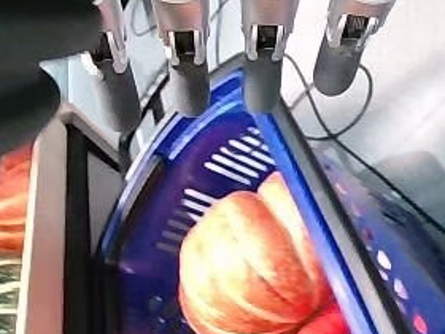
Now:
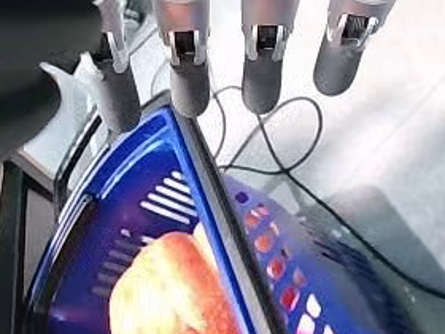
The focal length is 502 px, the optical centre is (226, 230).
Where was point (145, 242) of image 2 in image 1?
[208, 202]
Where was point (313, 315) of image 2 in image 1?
[385, 268]
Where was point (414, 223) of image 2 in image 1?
out of view
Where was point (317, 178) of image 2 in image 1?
[366, 144]
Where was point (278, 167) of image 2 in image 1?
[326, 133]
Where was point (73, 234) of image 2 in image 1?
[144, 192]
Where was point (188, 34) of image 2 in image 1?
on the gripper
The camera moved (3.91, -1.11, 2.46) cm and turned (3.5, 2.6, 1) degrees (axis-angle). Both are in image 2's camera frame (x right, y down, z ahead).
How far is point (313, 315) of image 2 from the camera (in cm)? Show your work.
Match in image 1: (385, 268)
Lens distortion: small
Without the rotation = (385, 268) rotated by (-3.5, -2.6, -1) degrees = (362, 296)
Disparity in x = 362 − 313 = 49 px
Pixels from centre = 362 − 226 = 136 px
Depth = (focal length × move right − pixels from centre × move ahead) ÷ disparity = (502 × 3.91 − 136 × 2.46) ÷ 49 = (1962.82 − 334.56) ÷ 49 = 1628.26 ÷ 49 = 33.2 cm
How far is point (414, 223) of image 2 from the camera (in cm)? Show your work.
Match in image 1: out of view, so can't triangulate
Depth by eye ≈ 59.1 cm
